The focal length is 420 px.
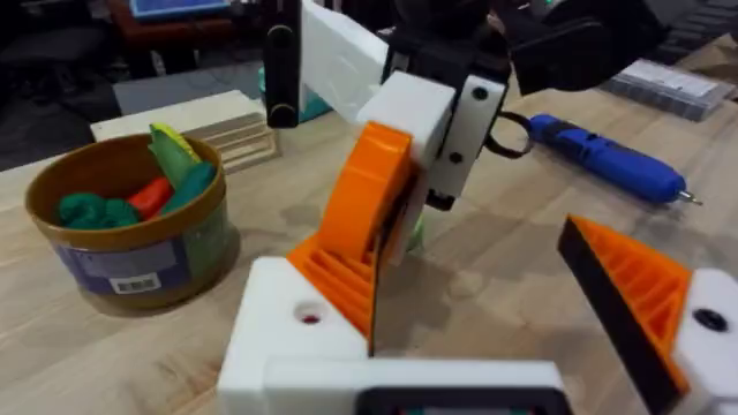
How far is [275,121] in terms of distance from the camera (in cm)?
34.8

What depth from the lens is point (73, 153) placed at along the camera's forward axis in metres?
0.347

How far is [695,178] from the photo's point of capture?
1.786 ft

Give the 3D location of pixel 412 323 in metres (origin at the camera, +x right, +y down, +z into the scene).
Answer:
(0.039, 0.092, 0.348)

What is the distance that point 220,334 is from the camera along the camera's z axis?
0.331m

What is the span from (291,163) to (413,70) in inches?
13.26

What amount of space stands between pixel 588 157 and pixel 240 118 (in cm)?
43.5

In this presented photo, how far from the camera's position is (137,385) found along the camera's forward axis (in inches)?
11.66

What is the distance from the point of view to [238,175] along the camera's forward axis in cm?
50.6

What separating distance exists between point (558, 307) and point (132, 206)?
36.9cm

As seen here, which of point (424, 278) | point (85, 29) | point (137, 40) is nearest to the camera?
point (424, 278)

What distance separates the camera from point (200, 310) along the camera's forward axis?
34.8cm

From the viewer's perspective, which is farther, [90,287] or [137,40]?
[137,40]

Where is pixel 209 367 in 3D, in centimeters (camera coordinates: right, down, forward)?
(-11.5, 11.4, 31.0)

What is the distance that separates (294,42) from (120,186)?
0.218m

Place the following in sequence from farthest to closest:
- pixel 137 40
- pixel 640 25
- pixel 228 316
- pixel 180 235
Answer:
pixel 137 40 > pixel 228 316 > pixel 180 235 > pixel 640 25

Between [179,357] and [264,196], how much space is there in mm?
207

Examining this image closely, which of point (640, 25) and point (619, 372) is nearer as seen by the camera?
point (640, 25)

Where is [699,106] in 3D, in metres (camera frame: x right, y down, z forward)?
(0.529, -0.167, 0.665)

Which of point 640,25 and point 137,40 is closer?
point 640,25

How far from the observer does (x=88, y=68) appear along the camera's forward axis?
259.7cm

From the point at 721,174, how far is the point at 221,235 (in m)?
0.625

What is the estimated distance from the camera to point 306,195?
0.480m
